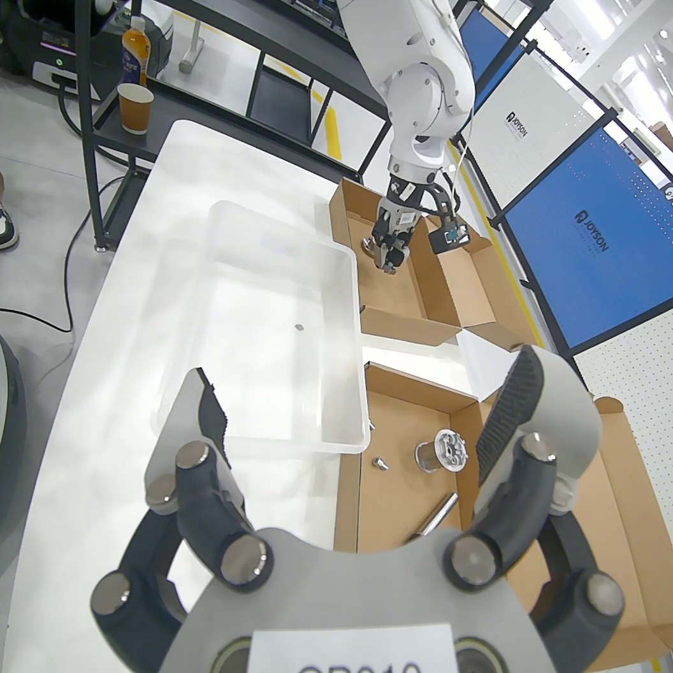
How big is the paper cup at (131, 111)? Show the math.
Real span ≈ 10.1 cm
Edge pixels: (127, 130), (137, 85)
Span in pixels = √((137 − 127)² + (130 − 85)²) = 46 px
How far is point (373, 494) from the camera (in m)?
0.376
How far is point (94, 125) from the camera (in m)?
0.608
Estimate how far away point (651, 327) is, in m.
1.734
